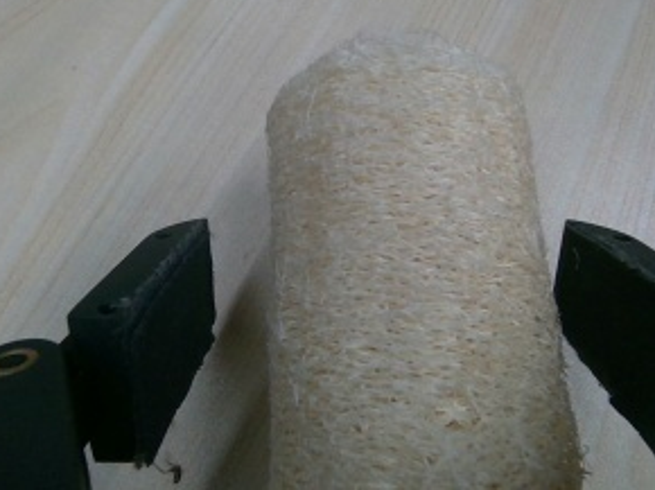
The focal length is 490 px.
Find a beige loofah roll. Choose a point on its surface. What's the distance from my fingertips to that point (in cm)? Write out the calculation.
Where the fingertips would meet: at (383, 251), depth ≈ 11.4 cm
Beige loofah roll: at (418, 394), depth ≈ 6.2 cm
Ahead = object depth - fingertip depth = 6.2 - 11.4 = -5.2 cm
Right of the fingertips ≈ 0.0 cm
Down from the fingertips ≈ 1.5 cm
Distance = sqrt(ahead^2 + right^2 + down^2) = sqrt((-5.2)^2 + 0.0^2 + 1.5^2) = 5.4 cm
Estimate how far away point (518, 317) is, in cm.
6.9
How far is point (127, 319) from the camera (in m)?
0.063
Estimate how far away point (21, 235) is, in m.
0.118
